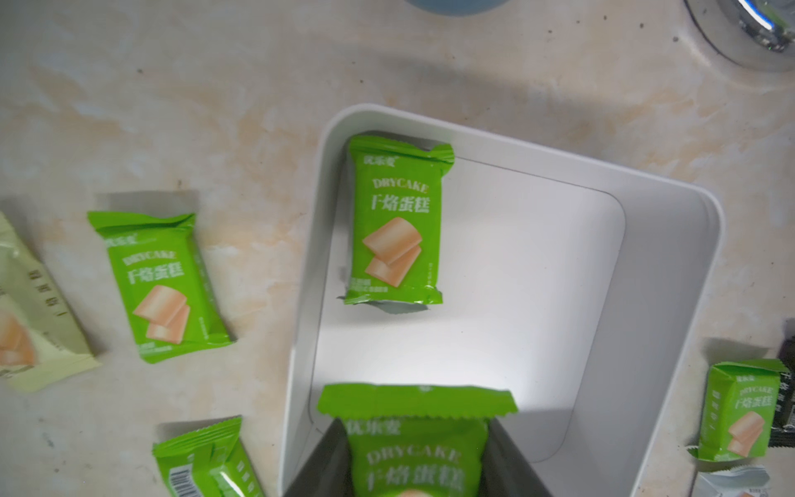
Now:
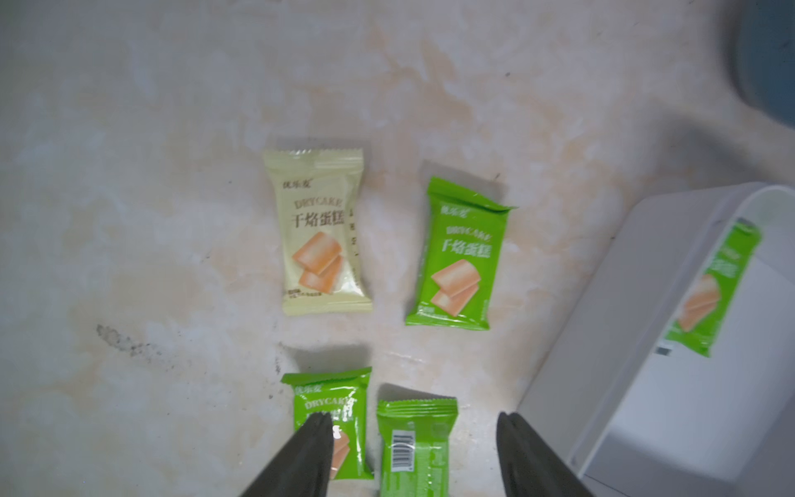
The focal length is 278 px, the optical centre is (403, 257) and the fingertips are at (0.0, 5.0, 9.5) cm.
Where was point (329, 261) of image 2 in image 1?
[17, 335]
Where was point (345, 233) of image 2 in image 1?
[20, 302]
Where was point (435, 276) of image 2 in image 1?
[137, 311]
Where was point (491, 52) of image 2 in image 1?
[110, 54]
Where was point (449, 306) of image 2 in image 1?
[168, 335]
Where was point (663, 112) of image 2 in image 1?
[334, 49]
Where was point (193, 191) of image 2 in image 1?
out of view
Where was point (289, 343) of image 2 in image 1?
[49, 416]
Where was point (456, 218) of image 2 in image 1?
[128, 246]
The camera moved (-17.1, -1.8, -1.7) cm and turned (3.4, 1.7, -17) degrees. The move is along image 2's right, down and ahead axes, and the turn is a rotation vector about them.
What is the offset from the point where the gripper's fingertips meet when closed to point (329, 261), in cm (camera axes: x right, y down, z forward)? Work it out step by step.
Same point in image 1: (17, 335)
Lens distortion: small
Without the rotation = (17, 335) rotated by (-3.4, -1.7, 17) degrees = (-20, 232)
Shift in x = -20 − 329 = -349 px
Pixels from centre = -20 − 403 = -423 px
Depth = (focal length × move right − pixels from centre × move ahead) / shift = (278 × (-17.1) − (-423) × (-1.7)) / (-349) = (-4753.8 − 719.1) / (-349) = -5472.9 / (-349) = 15.7 cm
Right of the camera = (x − centre x) × depth / focal length = (329 − 403) × 15.7 / 278 = -4.2 cm
Down from the camera = (y − centre y) × depth / focal length = (261 − 257) × 15.7 / 278 = 0.2 cm
Offset = (right, down, depth) − fingertips = (-4.2, 0.2, 15.7) − (0.0, 5.0, 9.5) = (-4.2, -4.8, 6.2) cm
Would closing now pinch that exact spot? no
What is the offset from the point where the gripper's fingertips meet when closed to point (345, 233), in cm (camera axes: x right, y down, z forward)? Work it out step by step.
Same point in image 1: (20, 302)
Lens distortion: small
Without the rotation = (20, 302) rotated by (-3.4, -1.7, 17) degrees = (-3, 200)
Shift in x = -3 − 345 = -348 px
Pixels from centre = -3 − 403 = -406 px
Depth = (focal length × move right − pixels from centre × move ahead) / shift = (278 × (-17.1) − (-406) × (-1.7)) / (-348) = (-4753.8 − 690.2) / (-348) = -5444 / (-348) = 15.6 cm
Right of the camera = (x − centre x) × depth / focal length = (345 − 403) × 15.6 / 278 = -3.3 cm
Down from the camera = (y − centre y) × depth / focal length = (233 − 257) × 15.6 / 278 = -1.3 cm
Offset = (right, down, depth) − fingertips = (-3.3, -1.3, 15.6) − (0.0, 5.0, 9.5) = (-3.3, -6.3, 6.1) cm
Would closing now pinch that exact spot? no
